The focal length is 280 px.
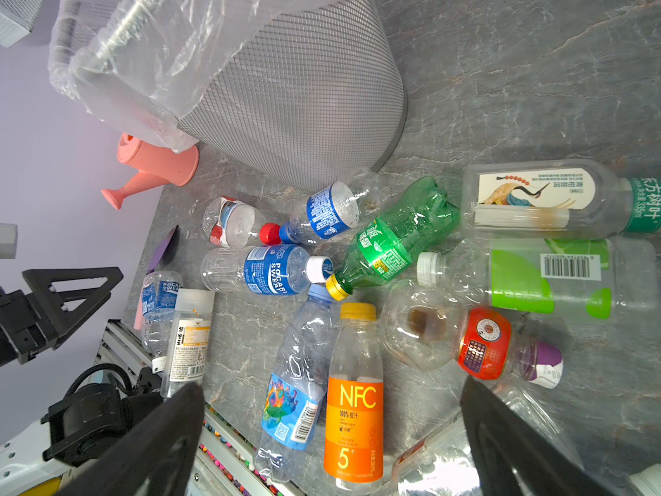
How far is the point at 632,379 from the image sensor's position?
0.216m

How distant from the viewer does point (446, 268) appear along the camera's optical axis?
262 millimetres

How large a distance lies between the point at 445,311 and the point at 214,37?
0.844ft

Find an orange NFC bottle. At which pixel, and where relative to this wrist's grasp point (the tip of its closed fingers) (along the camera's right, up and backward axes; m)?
[354,399], offset (0.024, -0.087, -0.174)

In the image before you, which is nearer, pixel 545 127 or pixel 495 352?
pixel 495 352

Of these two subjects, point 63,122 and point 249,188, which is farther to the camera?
point 63,122

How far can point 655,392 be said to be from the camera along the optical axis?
8.20 inches

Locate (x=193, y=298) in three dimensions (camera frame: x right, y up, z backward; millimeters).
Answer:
(-225, -77, -462)

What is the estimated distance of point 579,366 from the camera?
0.764ft

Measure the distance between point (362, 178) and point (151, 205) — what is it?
60.8 centimetres

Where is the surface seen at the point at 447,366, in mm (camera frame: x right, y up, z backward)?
(119, -111, -285)

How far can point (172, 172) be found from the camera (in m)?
0.593

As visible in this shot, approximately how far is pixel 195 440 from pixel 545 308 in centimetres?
23.8

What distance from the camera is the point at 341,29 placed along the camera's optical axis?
22.2 cm

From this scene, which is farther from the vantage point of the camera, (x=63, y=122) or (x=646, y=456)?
(x=63, y=122)

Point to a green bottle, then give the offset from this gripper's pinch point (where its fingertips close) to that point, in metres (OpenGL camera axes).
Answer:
[395,240], offset (0.066, 0.055, -0.183)

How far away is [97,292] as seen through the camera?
318 mm

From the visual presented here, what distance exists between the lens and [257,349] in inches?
16.68

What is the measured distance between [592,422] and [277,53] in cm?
36.2
